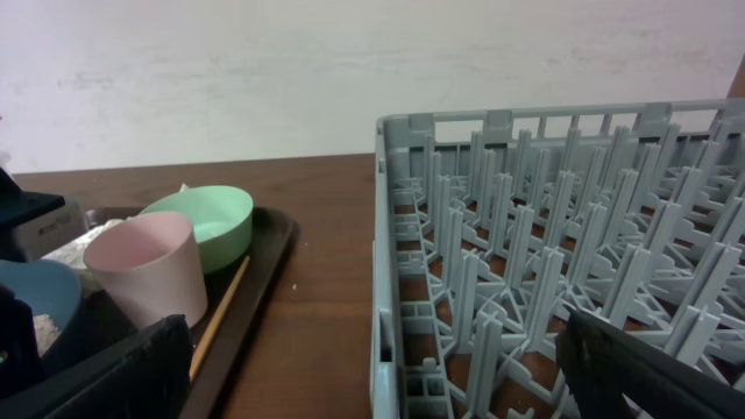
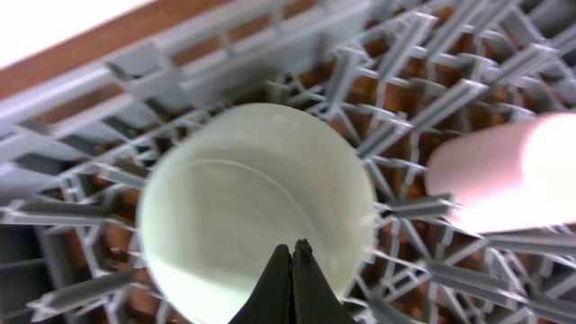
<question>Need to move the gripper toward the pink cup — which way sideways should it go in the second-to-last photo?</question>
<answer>left</answer>
